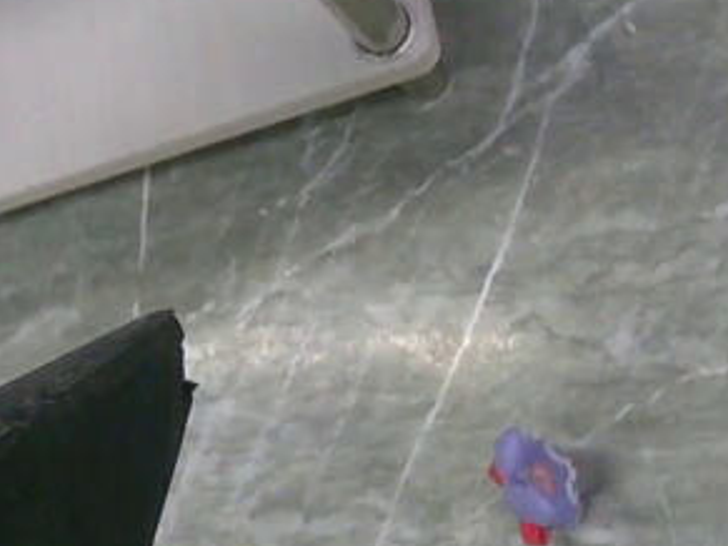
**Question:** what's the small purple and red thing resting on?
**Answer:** It's resting on the green-grey veined stone surface.

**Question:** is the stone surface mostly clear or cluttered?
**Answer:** mostly clear

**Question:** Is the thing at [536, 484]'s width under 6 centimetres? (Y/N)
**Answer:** Y.

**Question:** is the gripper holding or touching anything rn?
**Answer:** nothing visible

